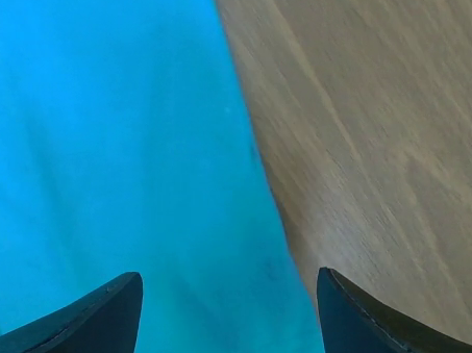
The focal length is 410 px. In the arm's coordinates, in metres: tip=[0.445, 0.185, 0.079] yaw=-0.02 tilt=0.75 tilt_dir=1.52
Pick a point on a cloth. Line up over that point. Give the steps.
Cloth: pixel (81, 153)
Going straight down, the gripper lands at: (229, 257)
Error right in the picture: about -0.064 m
Error up in the picture: about 0.048 m
Picture right, in the arm's axes = (cos(yaw), sin(yaw)) = (cos(-0.02), sin(-0.02)) = (1.000, -0.020)
Picture up, in the arm's axes = (-sin(yaw), cos(yaw)) = (0.020, 1.000)
Move = error right * picture right + error up * picture up = -0.064 * (1.000, -0.020) + 0.048 * (0.020, 1.000) = (-0.063, 0.049) m
Goal = tip + move = (0.445, 0.185) + (-0.063, 0.049) = (0.382, 0.234) m
Distance to move = sqrt((-0.063)^2 + 0.049^2) = 0.080 m
Lined up before the move (within 0.02 m)? 0.080 >= 0.02, so no
